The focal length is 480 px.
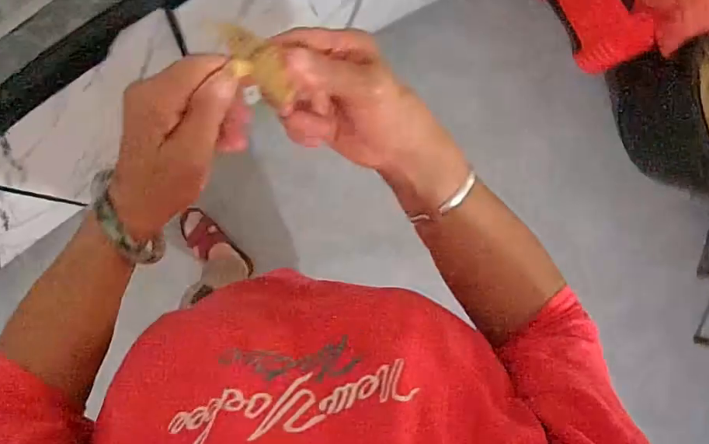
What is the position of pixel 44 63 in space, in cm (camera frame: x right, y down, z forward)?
(-39.2, -21.1, 50.1)

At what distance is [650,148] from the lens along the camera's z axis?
5.026 ft

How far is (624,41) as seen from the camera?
1366mm

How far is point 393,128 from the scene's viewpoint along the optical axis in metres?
0.30

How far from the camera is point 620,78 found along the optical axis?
147.8 centimetres

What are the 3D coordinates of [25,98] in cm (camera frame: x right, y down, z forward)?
(-42.4, -16.8, 50.7)

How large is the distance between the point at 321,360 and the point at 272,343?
36 mm

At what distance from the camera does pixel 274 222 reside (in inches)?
53.69

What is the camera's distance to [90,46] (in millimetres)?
525

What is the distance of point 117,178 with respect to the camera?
0.876 feet

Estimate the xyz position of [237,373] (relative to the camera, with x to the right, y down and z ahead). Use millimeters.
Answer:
(-70, 92, 275)

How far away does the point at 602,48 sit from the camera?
1435mm

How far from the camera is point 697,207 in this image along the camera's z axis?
156.3 centimetres
